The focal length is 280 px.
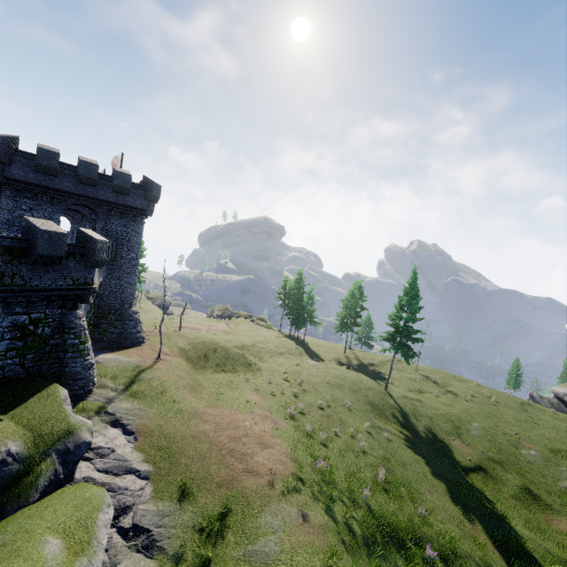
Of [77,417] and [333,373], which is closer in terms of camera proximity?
[77,417]

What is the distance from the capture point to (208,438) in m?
16.2

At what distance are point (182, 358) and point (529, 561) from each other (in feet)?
92.2

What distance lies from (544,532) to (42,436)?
3174 cm

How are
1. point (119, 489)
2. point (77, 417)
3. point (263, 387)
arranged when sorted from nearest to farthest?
point (119, 489) → point (77, 417) → point (263, 387)

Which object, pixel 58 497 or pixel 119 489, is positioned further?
pixel 119 489

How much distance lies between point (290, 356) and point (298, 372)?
5845 millimetres

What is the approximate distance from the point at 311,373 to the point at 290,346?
29.7 feet

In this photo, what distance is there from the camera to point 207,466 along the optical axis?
47.1ft

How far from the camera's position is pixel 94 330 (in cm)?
2520

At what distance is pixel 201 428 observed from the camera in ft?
55.6

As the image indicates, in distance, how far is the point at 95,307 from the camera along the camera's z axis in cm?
2506

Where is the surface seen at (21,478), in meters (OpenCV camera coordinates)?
(-10.43, 7.78, 11.30)

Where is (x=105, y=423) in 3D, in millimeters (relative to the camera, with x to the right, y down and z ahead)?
(-9824, 7766, 15680)

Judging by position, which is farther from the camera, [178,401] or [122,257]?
[122,257]

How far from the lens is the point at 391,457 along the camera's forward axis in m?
22.0

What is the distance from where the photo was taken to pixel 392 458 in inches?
866

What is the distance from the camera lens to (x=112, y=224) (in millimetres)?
25672

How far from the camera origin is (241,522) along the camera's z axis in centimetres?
1149

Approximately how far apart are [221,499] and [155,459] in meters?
4.07

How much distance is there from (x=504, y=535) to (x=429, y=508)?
574 cm

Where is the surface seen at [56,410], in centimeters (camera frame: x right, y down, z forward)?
(-1122, 627, 1399)

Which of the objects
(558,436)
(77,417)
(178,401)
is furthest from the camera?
(558,436)
